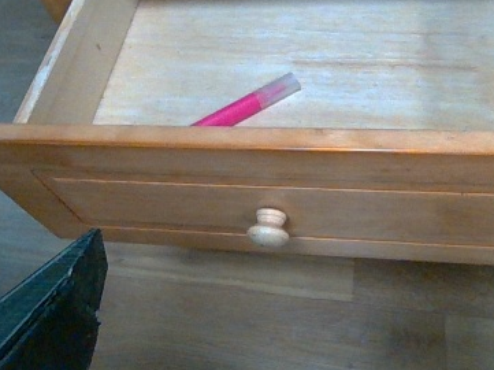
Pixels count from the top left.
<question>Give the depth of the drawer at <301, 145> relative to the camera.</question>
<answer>28.1 cm</answer>
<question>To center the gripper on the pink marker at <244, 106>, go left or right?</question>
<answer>left</answer>
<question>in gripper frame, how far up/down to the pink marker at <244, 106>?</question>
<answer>13.4 cm down</answer>
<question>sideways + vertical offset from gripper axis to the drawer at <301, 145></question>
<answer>0.6 cm right / 8.2 cm down</answer>
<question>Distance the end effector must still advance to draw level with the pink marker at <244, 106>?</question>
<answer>30.0 cm</answer>
